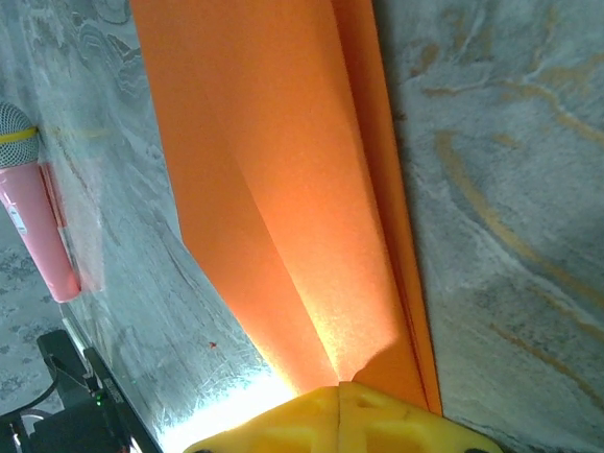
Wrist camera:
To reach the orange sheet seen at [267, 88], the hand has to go left.
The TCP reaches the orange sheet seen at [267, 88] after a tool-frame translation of 1.4 cm left, 6.7 cm up and 1.3 cm forward.
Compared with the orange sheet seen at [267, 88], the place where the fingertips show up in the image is lower.
